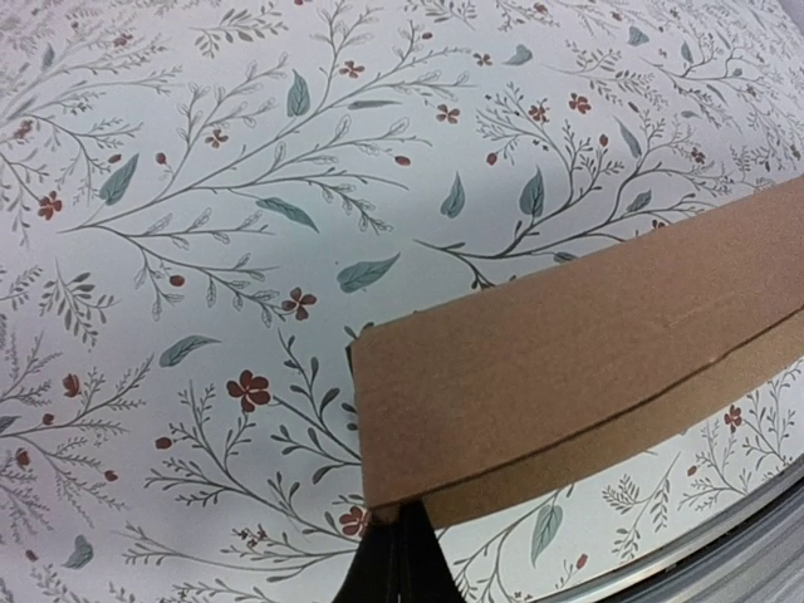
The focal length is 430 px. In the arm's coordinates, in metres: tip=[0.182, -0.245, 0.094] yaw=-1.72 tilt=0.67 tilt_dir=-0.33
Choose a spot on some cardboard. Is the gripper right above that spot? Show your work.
Cardboard: pixel (500, 395)
Going straight down, the gripper lands at: (399, 516)
Error right in the image ≈ 0.022 m
Error up in the image ≈ 0.029 m
Image right, in the arm's axes = (cos(yaw), sin(yaw)) = (cos(-1.72), sin(-1.72)) = (-0.149, -0.989)
Image up, in the arm's axes = (-sin(yaw), cos(yaw)) = (0.989, -0.149)
Move = error right · image right + error up · image up = 0.022 · (-0.149, -0.989) + 0.029 · (0.989, -0.149) = (0.025, -0.026) m
Goal = tip + move = (0.182, -0.245) + (0.025, -0.026) = (0.207, -0.271) m
Length of the move = √(0.025² + (-0.026)²) = 0.036 m
Lined up (within 0.02 m)? 0.036 ≥ 0.02, so no
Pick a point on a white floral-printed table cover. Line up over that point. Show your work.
White floral-printed table cover: pixel (244, 181)
Going straight down, the gripper lands at: (399, 516)
Error right in the image ≈ -0.066 m
Error up in the image ≈ 0.132 m
Image right, in the arm's axes = (cos(yaw), sin(yaw)) = (cos(-1.72), sin(-1.72)) = (-0.149, -0.989)
Image up, in the arm's axes = (-sin(yaw), cos(yaw)) = (0.989, -0.149)
Move = error right · image right + error up · image up = -0.066 · (-0.149, -0.989) + 0.132 · (0.989, -0.149) = (0.140, 0.046) m
Goal = tip + move = (0.182, -0.245) + (0.140, 0.046) = (0.322, -0.199) m
Length of the move = √(0.140² + 0.046²) = 0.147 m
Lined up before the move (within 0.02 m)? 0.147 ≥ 0.02, so no
